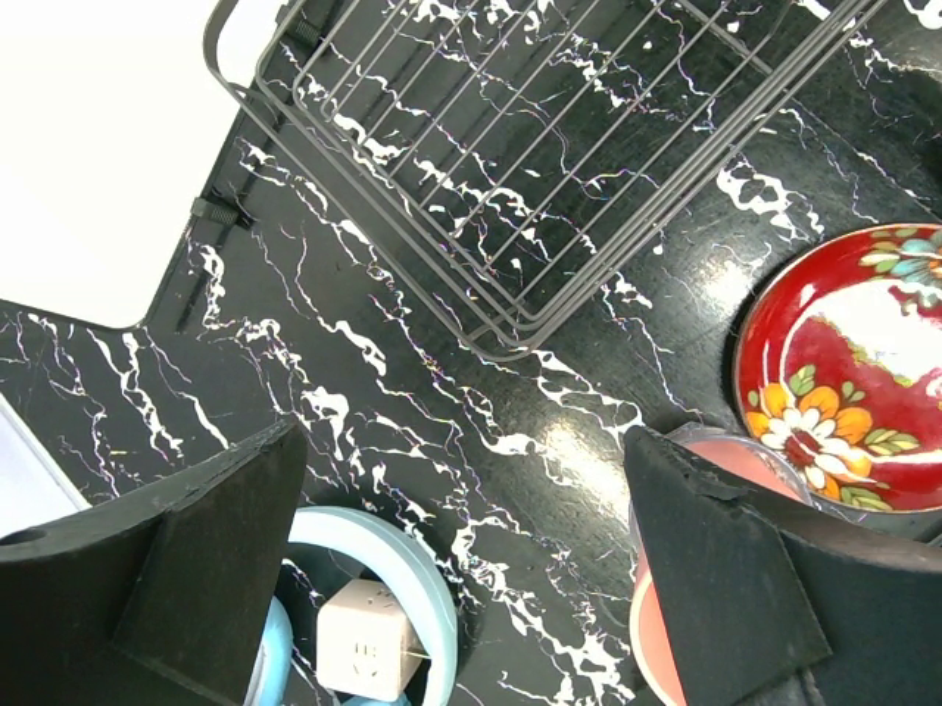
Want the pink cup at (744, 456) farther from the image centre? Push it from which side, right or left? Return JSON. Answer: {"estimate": "left"}
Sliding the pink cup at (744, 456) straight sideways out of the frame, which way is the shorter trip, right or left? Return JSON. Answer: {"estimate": "right"}
